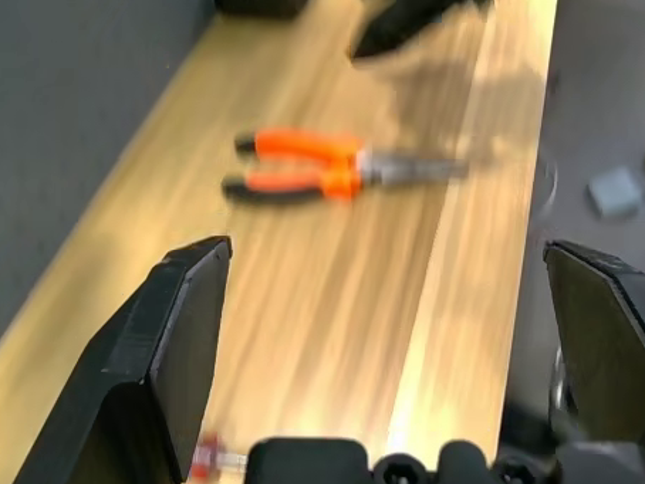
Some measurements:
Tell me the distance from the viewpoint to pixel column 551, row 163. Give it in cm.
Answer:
around 109.9 centimetres
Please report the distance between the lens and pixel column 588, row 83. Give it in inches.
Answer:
around 47.7 inches
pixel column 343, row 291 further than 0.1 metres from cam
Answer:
yes
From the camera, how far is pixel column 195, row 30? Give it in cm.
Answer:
around 47.5 centimetres
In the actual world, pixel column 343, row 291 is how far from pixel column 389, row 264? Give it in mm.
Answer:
around 33 millimetres
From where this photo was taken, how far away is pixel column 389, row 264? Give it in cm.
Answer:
around 33.7 centimetres
